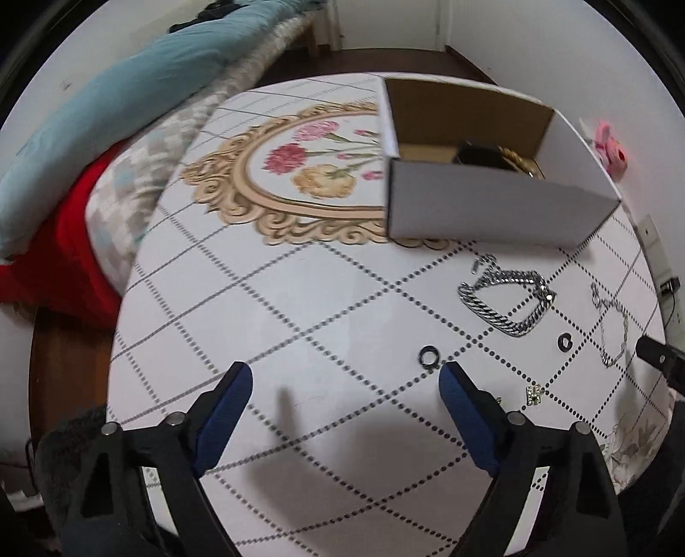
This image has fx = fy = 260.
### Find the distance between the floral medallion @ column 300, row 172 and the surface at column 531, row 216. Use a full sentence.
The actual distance between the floral medallion @ column 300, row 172 and the surface at column 531, row 216 is close to 18.8 cm.

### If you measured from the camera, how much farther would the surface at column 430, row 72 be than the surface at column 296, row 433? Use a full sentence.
From the camera, the surface at column 430, row 72 is more distant than the surface at column 296, row 433 by 103.2 cm.

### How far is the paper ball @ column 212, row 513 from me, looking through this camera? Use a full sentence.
I can't tell, because I don't see any paper ball.

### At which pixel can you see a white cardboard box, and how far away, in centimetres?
column 492, row 206, 13.3 cm

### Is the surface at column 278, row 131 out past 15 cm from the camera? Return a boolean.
true

